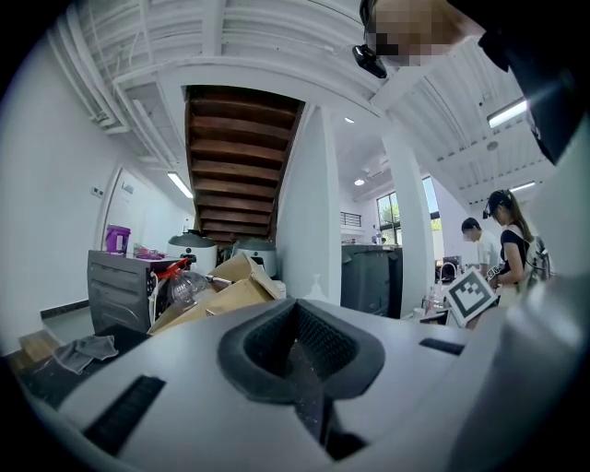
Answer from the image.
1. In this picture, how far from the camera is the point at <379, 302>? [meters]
0.95 meters
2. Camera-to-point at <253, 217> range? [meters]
2.25 meters
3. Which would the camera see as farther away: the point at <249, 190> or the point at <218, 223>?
The point at <218, 223>
